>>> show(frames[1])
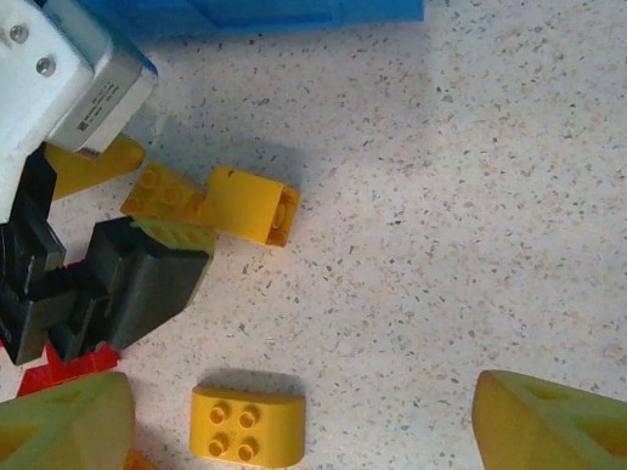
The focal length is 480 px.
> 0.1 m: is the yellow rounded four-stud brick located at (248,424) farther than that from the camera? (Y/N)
Y
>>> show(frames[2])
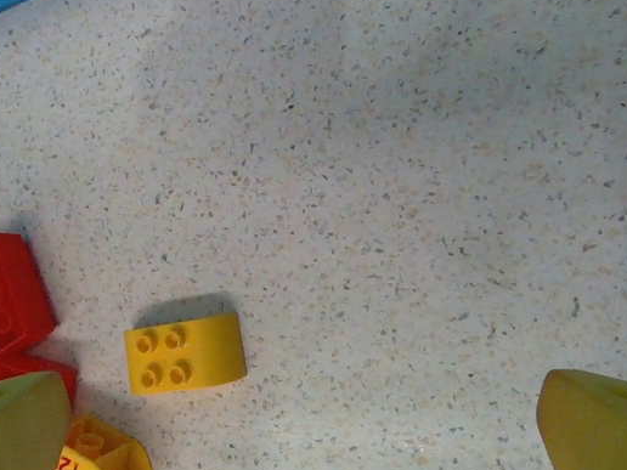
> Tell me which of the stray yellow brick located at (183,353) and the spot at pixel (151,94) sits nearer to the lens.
The stray yellow brick located at (183,353)
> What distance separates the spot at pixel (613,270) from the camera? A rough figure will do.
0.19 m
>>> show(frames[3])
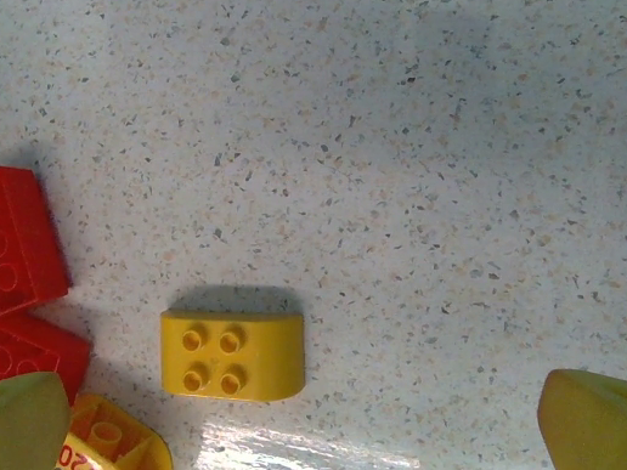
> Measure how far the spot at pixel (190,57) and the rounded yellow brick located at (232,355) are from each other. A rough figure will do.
0.13 m
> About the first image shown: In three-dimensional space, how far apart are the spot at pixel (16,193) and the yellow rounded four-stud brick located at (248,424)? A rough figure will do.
0.15 m
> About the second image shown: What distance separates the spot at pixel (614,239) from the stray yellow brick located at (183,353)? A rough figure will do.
0.19 m
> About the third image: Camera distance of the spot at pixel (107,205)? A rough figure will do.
0.22 m
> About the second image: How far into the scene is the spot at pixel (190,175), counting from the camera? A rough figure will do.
0.25 m
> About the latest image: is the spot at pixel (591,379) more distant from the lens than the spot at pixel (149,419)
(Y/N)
N
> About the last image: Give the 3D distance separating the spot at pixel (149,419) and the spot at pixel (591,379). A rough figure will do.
0.19 m
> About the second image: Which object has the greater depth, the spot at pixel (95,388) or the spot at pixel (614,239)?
The spot at pixel (95,388)
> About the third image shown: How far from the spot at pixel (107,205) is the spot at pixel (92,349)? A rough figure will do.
0.07 m
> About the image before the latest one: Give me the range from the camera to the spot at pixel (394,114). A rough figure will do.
0.22 m
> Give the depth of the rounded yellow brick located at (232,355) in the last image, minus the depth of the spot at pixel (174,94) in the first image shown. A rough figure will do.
-0.10 m
